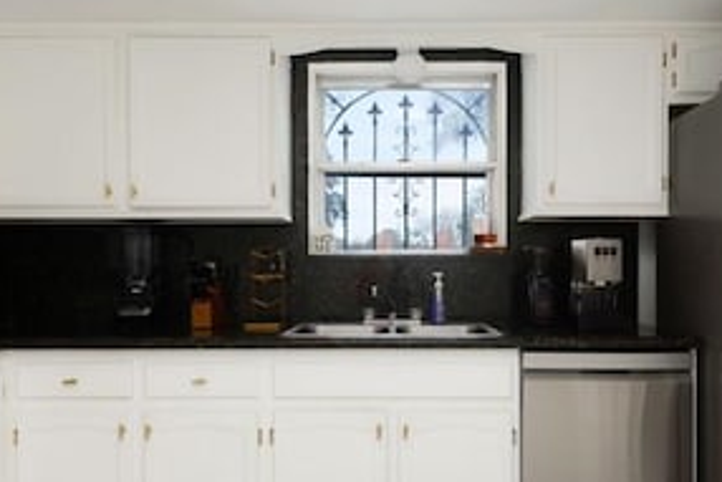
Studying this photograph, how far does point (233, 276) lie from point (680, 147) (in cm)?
193

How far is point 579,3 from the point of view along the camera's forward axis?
3.03m

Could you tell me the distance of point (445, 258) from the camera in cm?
357

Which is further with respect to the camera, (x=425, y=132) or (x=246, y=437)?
(x=425, y=132)

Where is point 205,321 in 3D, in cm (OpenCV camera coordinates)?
(-62, 33, 328)

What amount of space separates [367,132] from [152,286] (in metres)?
1.15

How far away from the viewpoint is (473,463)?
9.64ft

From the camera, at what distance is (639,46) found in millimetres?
3205

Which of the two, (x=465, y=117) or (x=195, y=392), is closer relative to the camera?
(x=195, y=392)

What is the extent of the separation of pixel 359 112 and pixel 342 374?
127 cm

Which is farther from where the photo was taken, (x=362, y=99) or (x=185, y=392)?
(x=362, y=99)

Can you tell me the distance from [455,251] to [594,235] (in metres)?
0.61

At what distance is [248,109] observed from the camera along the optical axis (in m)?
3.26

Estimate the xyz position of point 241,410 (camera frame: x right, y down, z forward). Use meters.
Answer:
(-0.44, 0.62, 2.98)

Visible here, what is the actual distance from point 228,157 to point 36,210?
789 mm

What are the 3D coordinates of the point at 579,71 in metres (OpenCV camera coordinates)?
(0.87, -0.67, 3.22)

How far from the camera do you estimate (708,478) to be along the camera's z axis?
2.81m

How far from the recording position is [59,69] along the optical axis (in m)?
3.29

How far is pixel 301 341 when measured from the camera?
116 inches

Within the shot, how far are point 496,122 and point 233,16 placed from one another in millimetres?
1192

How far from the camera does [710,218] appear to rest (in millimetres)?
2792
